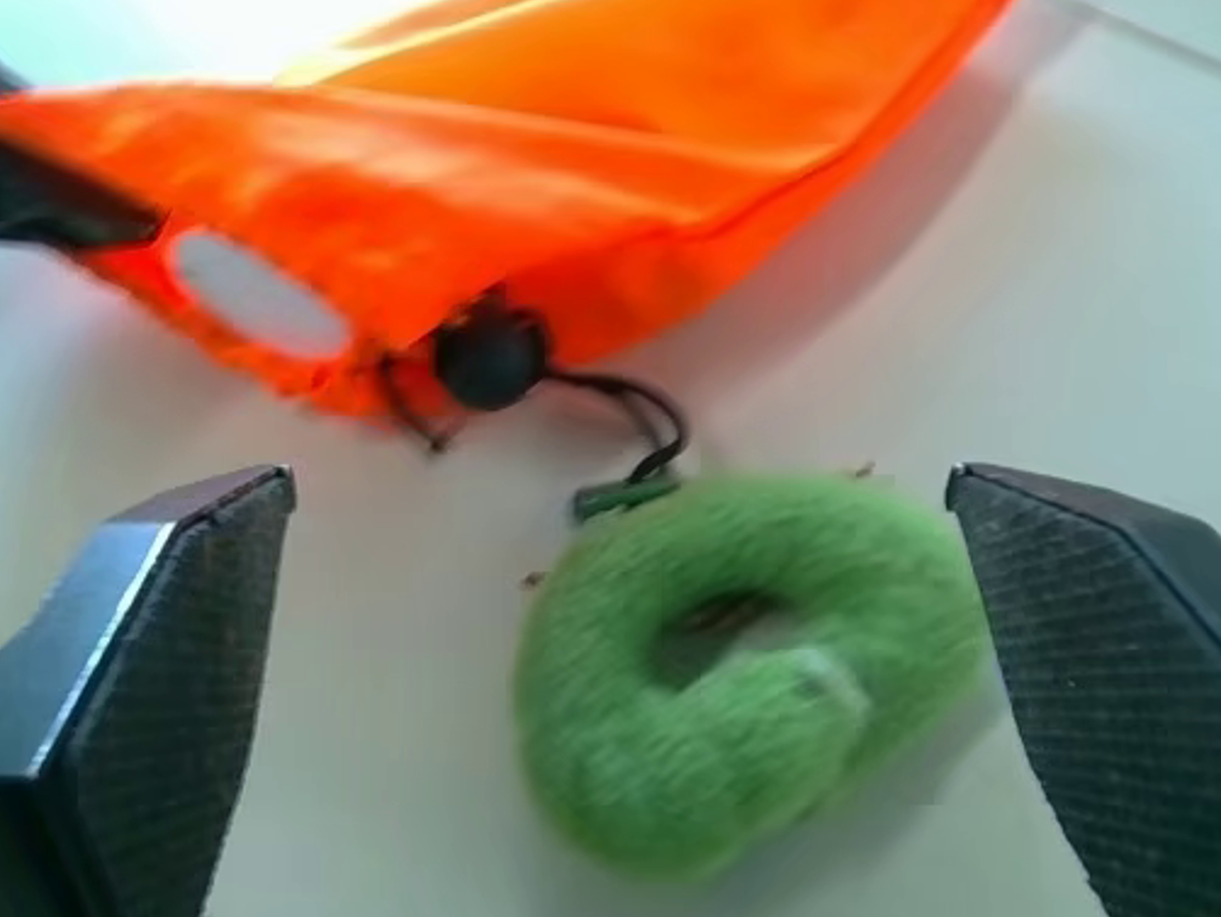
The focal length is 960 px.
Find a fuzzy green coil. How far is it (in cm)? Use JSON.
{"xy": [740, 653], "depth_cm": 14.1}
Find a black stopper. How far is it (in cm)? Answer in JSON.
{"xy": [490, 356], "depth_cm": 16.6}
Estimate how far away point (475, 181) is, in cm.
16.6
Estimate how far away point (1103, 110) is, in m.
0.218
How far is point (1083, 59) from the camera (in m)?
0.229
